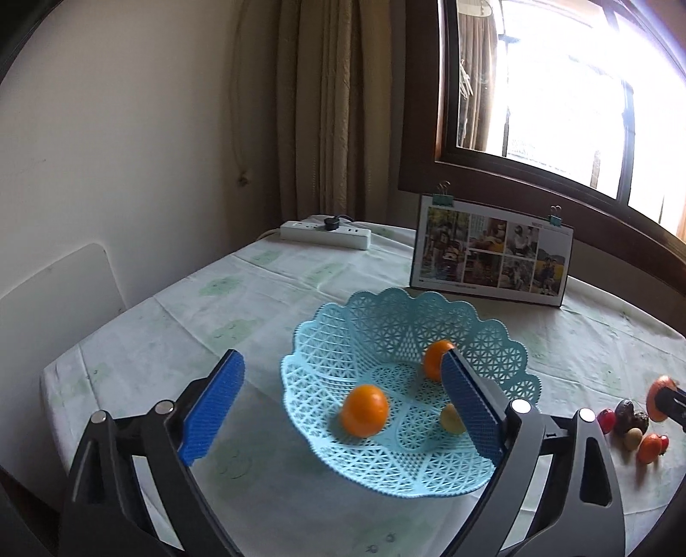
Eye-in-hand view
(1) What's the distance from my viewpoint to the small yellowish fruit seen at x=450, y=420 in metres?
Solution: 0.177
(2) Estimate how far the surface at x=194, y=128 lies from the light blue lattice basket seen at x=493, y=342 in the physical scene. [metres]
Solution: 0.794
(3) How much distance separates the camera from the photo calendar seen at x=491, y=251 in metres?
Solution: 0.359
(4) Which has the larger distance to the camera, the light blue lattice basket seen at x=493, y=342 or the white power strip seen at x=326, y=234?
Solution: white power strip
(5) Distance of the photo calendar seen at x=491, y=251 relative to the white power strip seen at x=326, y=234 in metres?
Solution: 0.308
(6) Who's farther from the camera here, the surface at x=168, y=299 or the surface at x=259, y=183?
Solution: surface at x=259, y=183
